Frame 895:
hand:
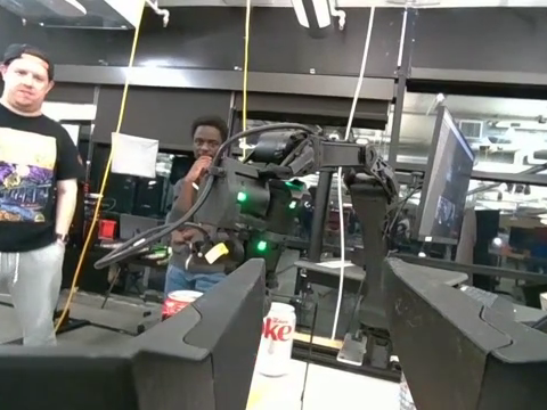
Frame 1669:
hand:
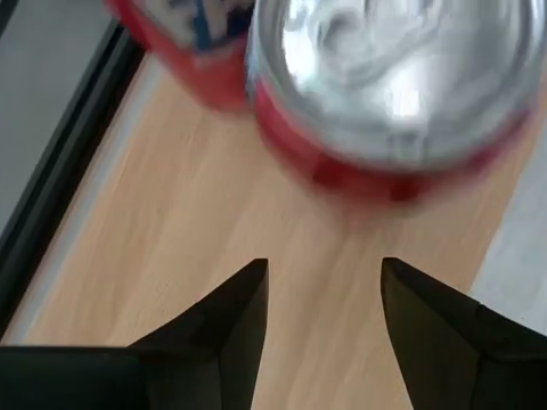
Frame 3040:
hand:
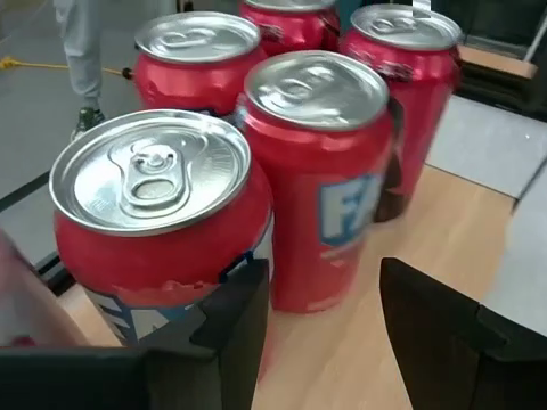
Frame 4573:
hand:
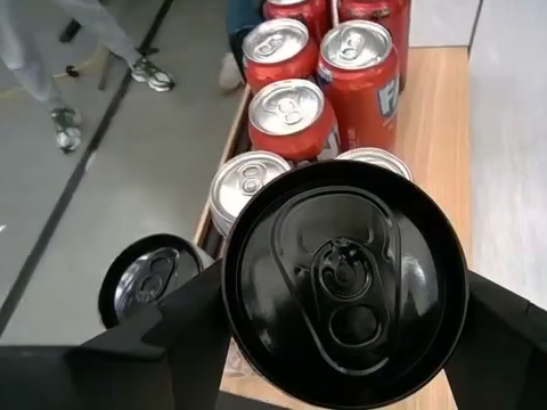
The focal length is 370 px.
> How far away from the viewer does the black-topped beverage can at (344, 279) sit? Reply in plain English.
The camera sees the black-topped beverage can at (344, 279) at a depth of 0.3 feet.
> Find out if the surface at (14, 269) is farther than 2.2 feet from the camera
yep
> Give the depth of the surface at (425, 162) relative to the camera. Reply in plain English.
The camera sees the surface at (425, 162) at a depth of 1.1 feet.
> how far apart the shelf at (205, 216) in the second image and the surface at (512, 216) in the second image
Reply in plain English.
Going straight from the shelf at (205, 216) in the second image to the surface at (512, 216) in the second image covers 0.6 feet.
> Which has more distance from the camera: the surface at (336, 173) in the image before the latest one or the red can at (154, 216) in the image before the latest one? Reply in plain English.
Measured from the camera, the farther of the red can at (154, 216) in the image before the latest one and the surface at (336, 173) in the image before the latest one is the surface at (336, 173) in the image before the latest one.
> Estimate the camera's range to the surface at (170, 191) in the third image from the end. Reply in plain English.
The depth at the surface at (170, 191) in the third image from the end is 0.6 feet.
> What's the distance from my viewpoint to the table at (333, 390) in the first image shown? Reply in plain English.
The range from the camera to the table at (333, 390) in the first image shown is 2.1 feet.
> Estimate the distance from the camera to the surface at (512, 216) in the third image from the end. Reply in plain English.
The estimated depth of the surface at (512, 216) in the third image from the end from the camera is 0.7 feet.
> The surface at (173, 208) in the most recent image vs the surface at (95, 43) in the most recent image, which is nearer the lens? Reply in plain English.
Of the surface at (173, 208) in the most recent image and the surface at (95, 43) in the most recent image, the shallower in depth is the surface at (173, 208) in the most recent image.
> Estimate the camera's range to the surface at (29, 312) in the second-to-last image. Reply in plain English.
By my estimate, the surface at (29, 312) in the second-to-last image is 0.3 feet from the camera.
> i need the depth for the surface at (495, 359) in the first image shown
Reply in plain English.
The distance from the camera to the surface at (495, 359) in the first image shown comes out to 0.2 feet.
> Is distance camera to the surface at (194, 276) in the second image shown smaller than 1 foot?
yep
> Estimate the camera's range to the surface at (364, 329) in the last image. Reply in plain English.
The distance from the camera to the surface at (364, 329) in the last image is 0.3 feet.
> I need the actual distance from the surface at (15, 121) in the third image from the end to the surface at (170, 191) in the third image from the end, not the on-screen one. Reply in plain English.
As the crow flies, the surface at (15, 121) in the third image from the end to the surface at (170, 191) in the third image from the end is 4.6 feet.
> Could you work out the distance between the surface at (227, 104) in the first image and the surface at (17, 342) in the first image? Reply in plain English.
Straight-line distance, the surface at (227, 104) in the first image to the surface at (17, 342) in the first image: 8.3 feet.
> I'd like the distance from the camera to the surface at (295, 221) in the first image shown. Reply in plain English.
The distance between the lens and the surface at (295, 221) in the first image shown is 1.5 feet.
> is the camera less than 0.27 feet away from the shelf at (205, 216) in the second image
nope
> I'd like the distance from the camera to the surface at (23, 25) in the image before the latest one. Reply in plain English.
The distance from the camera to the surface at (23, 25) in the image before the latest one comes out to 9.1 feet.
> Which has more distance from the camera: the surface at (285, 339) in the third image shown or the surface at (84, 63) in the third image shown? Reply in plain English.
For the surface at (84, 63) in the third image shown versus the surface at (285, 339) in the third image shown, the deeper object is the surface at (84, 63) in the third image shown.
